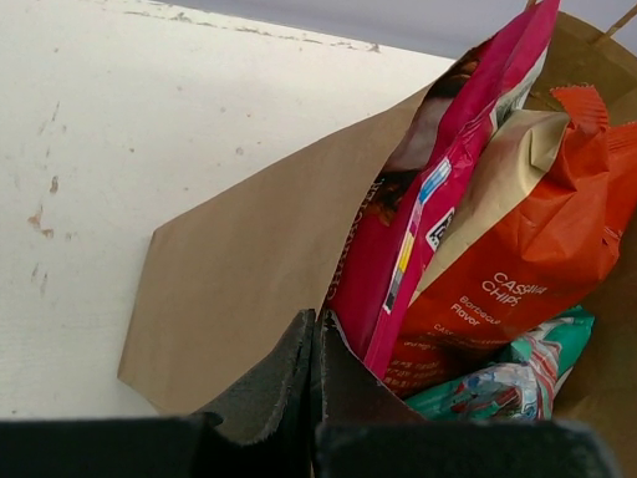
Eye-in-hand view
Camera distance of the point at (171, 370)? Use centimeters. Estimated at 27.4 cm.
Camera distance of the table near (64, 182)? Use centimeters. Estimated at 40.1 cm.
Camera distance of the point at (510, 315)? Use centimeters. Estimated at 18.1 cm.
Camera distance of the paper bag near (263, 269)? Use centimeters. Estimated at 19.8 cm.
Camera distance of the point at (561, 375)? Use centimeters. Estimated at 22.7 cm.
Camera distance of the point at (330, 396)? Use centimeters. Estimated at 8.3 cm.
